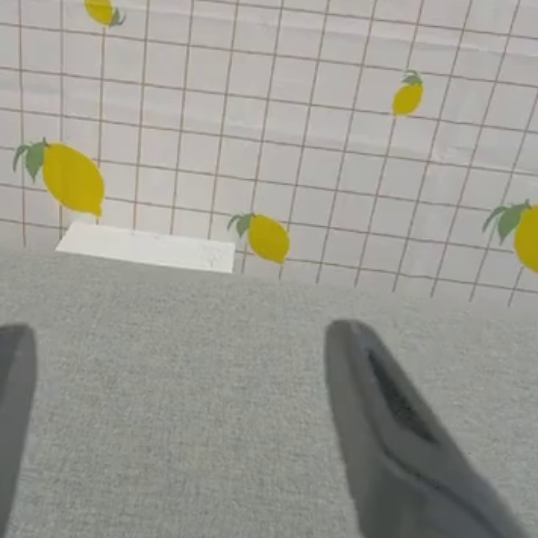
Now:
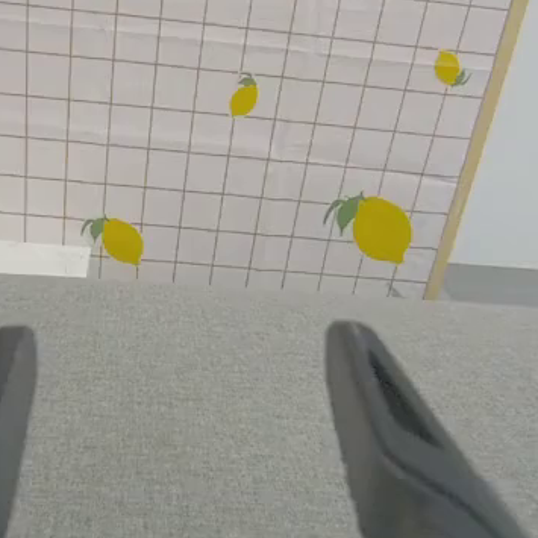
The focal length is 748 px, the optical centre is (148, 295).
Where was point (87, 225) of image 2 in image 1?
[234, 220]
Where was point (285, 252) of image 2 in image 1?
[438, 259]
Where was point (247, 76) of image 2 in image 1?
[413, 74]
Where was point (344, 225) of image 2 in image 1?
[505, 233]
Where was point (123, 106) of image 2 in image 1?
[281, 102]
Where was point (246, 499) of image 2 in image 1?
hidden
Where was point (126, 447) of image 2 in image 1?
[327, 454]
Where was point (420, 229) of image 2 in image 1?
out of view
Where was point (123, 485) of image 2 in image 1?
[328, 493]
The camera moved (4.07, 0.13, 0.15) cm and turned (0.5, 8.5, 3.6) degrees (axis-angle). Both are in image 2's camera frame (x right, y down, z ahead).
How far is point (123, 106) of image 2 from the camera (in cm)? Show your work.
Same point in image 1: (281, 102)
Lens distortion: small
With the camera's turn undone = (281, 102) rotated by (-0.5, -8.5, -3.6) degrees = (157, 107)
Parallax in x = 157 - 123 = 34 px
Pixels from centre = 157 - 148 = 9 px
Depth = (focal length * move right - pixels from centre * move ahead) / parallax = (748 * 4.07 - 9 * 0.15) / 34 = (3044.36 - 1.35) / 34 = 3043.01 / 34 = 89.5 cm
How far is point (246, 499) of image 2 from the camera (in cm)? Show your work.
Same point in image 1: hidden, so can't triangulate
Depth by eye ≈ 28.6 cm
